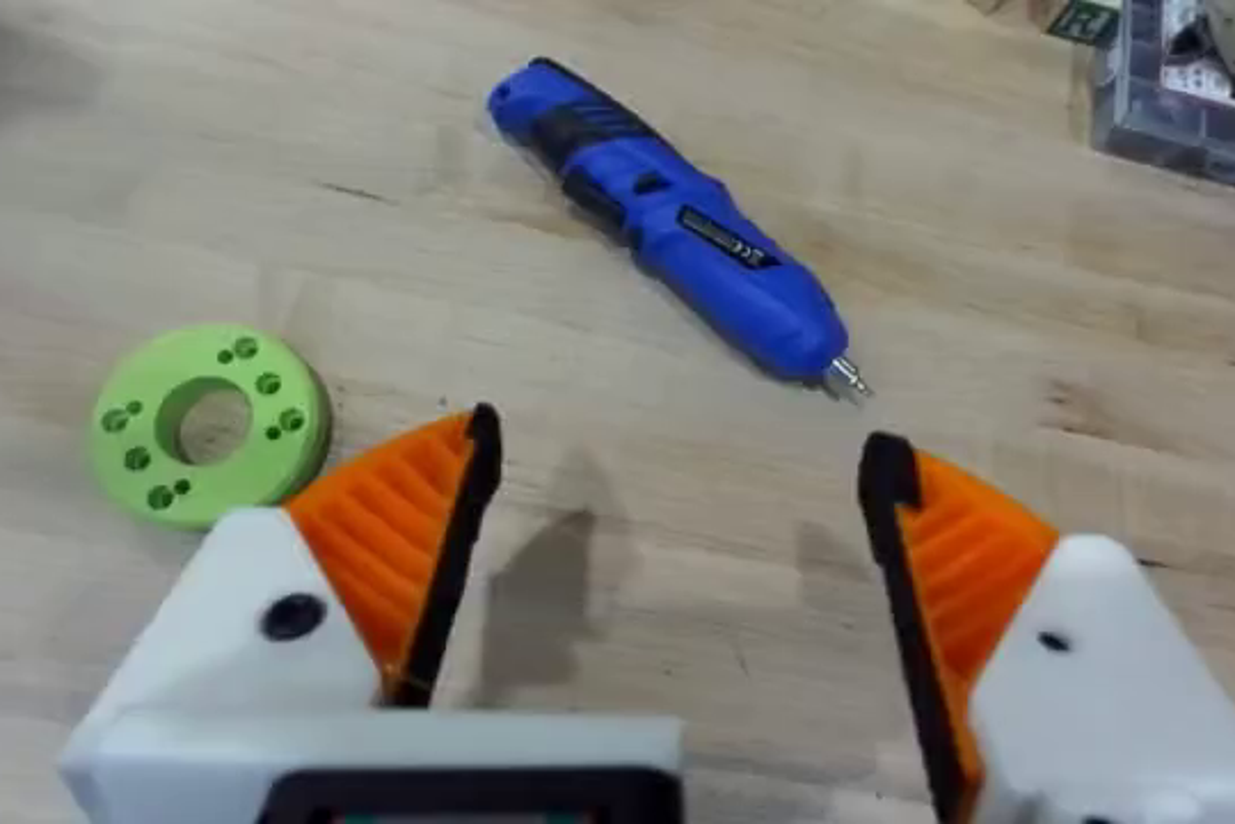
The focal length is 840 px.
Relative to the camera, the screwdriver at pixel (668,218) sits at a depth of 37.4 centimetres.
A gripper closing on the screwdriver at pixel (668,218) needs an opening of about 5.1 centimetres.
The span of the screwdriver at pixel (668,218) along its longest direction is 22.4 centimetres.
